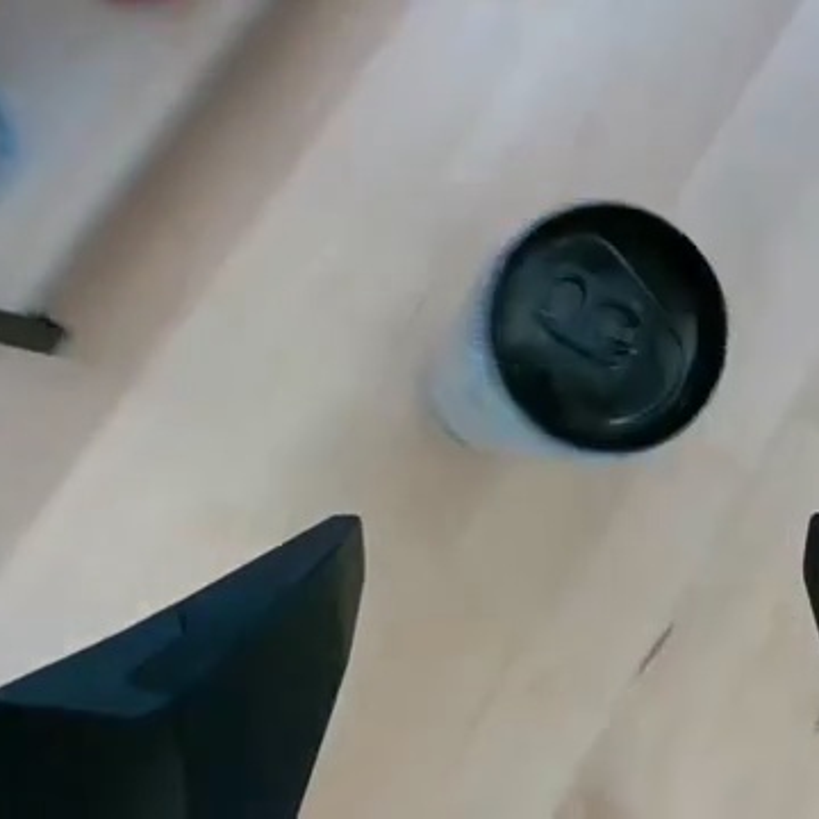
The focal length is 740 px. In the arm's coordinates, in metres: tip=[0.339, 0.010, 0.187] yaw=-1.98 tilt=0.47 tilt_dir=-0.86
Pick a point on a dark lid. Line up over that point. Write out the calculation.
Dark lid: at (608, 321)
Spot straight below the gripper: (429, 499)
Error right in the picture: about 0.021 m
Error up in the picture: about 0.043 m
Picture right, in the arm's axes = (cos(yaw), sin(yaw)) = (cos(-1.98), sin(-1.98)) = (-0.398, -0.917)
Picture up, in the arm's axes = (-sin(yaw), cos(yaw)) = (0.917, -0.398)
Move = error right * picture right + error up * picture up = 0.021 * (-0.398, -0.917) + 0.043 * (0.917, -0.398) = (0.031, -0.036) m
New position = tip + move = (0.339, 0.010) + (0.031, -0.036) = (0.370, -0.026) m
Length of the move = sqrt(0.031^2 + (-0.036)^2) = 0.048 m
Already lined up (within 0.02 m)? 0.048 >= 0.02, so no
